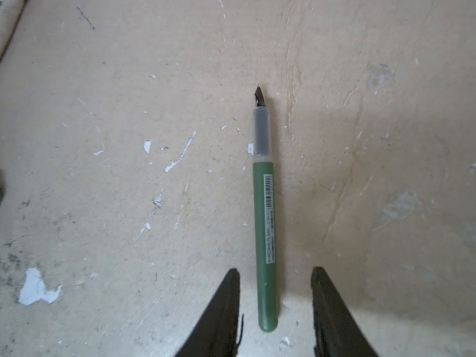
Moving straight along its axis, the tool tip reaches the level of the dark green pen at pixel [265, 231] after 2.8 cm.
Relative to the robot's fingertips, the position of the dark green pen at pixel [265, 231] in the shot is higher.
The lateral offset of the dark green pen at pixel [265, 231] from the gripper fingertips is 0.5 cm to the left.
